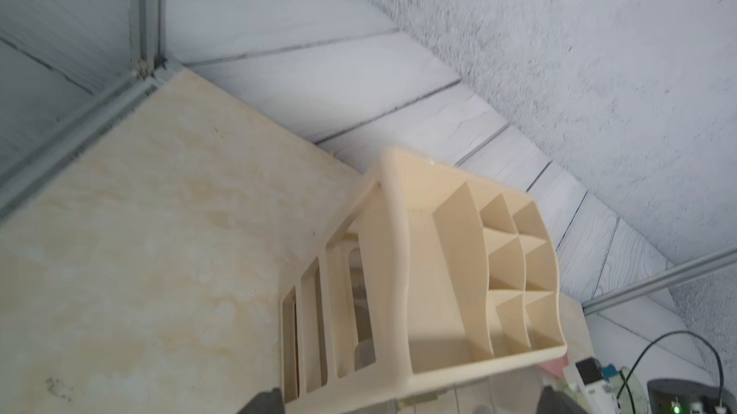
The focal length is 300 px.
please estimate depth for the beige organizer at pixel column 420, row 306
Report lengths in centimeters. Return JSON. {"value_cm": 24.5}
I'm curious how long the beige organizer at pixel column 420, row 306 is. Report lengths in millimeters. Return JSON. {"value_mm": 337}
